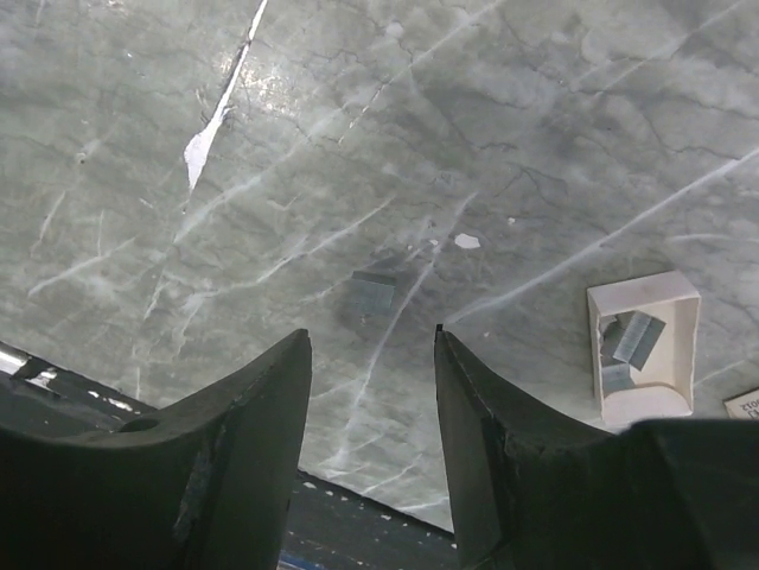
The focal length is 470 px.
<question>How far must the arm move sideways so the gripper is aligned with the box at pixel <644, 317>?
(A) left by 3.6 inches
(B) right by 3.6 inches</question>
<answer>(B) right by 3.6 inches</answer>
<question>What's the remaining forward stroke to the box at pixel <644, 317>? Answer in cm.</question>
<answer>1.1 centimeters</answer>
